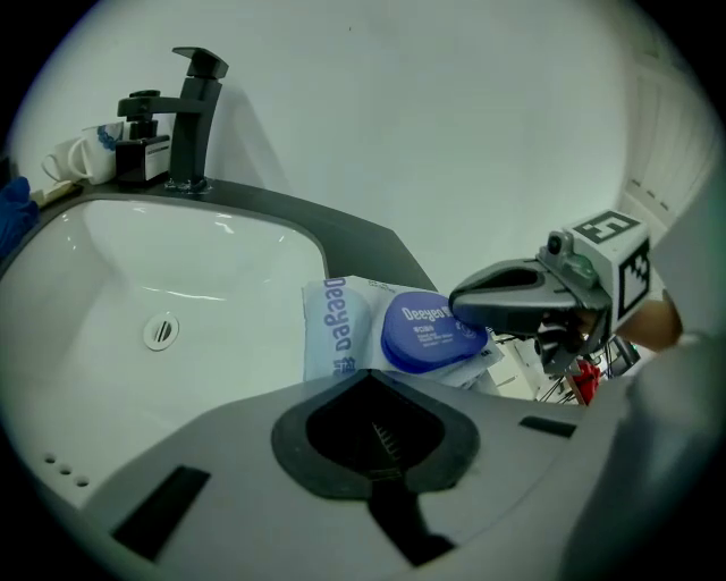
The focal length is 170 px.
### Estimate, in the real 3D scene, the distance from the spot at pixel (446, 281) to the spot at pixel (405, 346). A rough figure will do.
Approximately 60 centimeters.

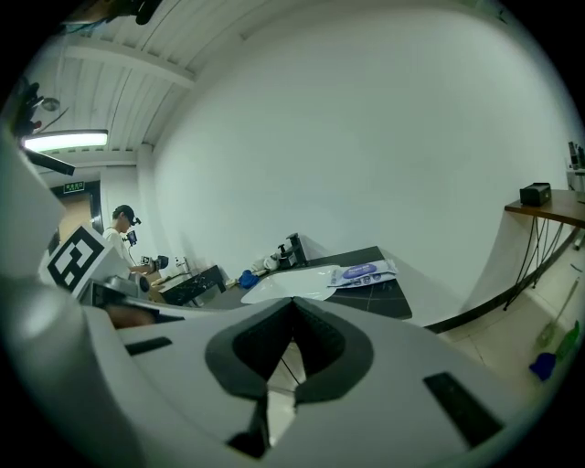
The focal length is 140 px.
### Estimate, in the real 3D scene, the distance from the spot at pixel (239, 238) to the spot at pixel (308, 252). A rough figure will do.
Approximately 48 centimeters.

